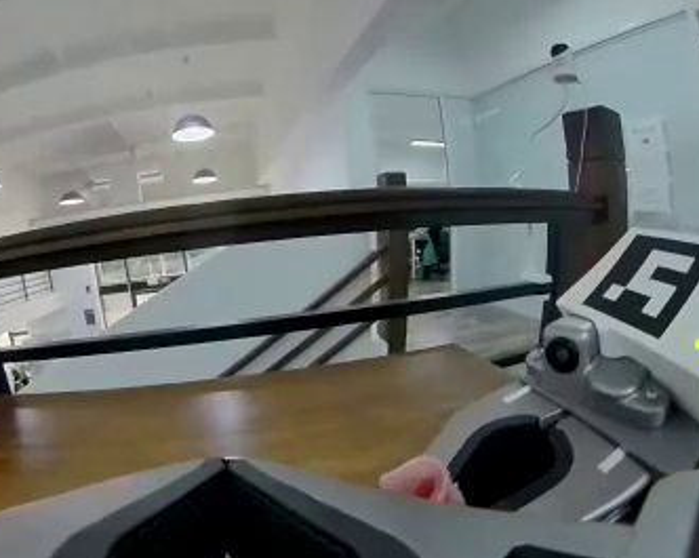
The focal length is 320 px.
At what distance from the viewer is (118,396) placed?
0.39 meters

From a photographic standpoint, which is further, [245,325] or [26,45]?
[26,45]

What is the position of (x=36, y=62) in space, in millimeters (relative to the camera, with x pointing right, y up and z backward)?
(-3647, 3043, -2358)

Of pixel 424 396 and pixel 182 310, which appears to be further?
pixel 182 310

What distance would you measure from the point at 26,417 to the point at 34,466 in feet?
0.48

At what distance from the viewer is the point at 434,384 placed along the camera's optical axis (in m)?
0.49

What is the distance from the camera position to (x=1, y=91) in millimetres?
2338

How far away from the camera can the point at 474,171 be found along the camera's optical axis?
437.8 centimetres

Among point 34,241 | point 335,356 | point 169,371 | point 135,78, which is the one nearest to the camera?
point 34,241

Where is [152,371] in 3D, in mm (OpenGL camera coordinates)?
(-1287, -630, -1786)

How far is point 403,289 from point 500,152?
2627 millimetres

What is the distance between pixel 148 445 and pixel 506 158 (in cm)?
466.0

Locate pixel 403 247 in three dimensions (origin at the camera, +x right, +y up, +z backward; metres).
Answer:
(0.435, 0.254, -2.686)

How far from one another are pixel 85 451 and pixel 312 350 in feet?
7.55

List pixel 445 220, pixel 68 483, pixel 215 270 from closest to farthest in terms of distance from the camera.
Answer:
pixel 68 483 < pixel 445 220 < pixel 215 270

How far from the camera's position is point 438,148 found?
14.154 feet

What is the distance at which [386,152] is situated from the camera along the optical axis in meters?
4.02

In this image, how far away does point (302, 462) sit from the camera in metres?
0.30

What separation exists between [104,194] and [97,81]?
2.83 m

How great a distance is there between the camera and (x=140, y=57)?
326.5 centimetres

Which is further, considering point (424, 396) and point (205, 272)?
point (205, 272)

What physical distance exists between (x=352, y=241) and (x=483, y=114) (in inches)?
115.63

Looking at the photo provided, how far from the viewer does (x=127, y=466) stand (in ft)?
0.81
